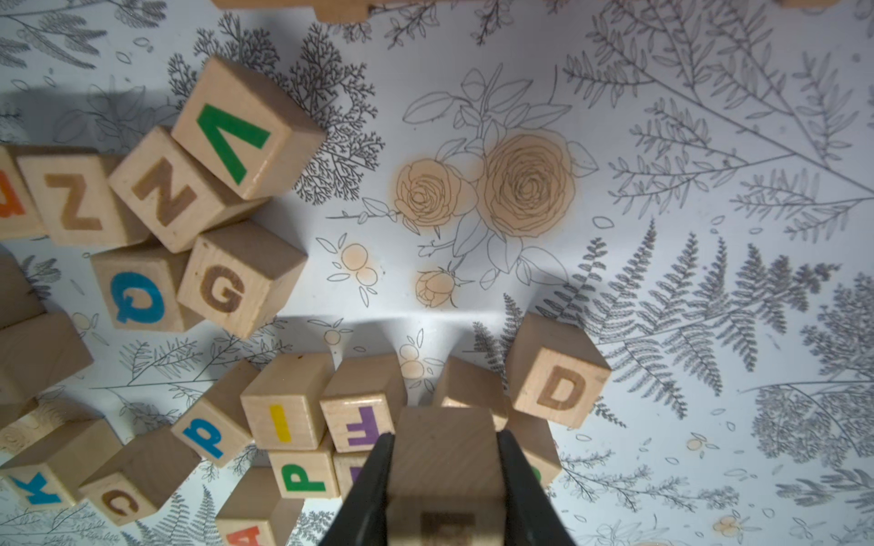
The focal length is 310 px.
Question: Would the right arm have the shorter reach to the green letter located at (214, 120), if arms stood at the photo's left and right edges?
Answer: no

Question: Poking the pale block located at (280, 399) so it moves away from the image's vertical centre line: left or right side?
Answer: right

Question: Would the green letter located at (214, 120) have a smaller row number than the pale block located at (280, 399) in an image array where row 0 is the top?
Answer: yes

